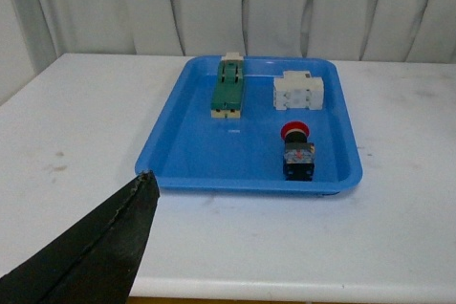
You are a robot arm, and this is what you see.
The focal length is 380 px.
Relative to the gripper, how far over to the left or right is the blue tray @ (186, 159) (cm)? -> 11.9 centimetres left
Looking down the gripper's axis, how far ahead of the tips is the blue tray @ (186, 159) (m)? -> 0.314 metres
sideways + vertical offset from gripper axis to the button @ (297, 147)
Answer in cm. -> 2.4 centimetres right and 21.7 centimetres down
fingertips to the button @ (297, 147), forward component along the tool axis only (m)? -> 0.294 metres
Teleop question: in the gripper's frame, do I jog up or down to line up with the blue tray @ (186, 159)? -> down
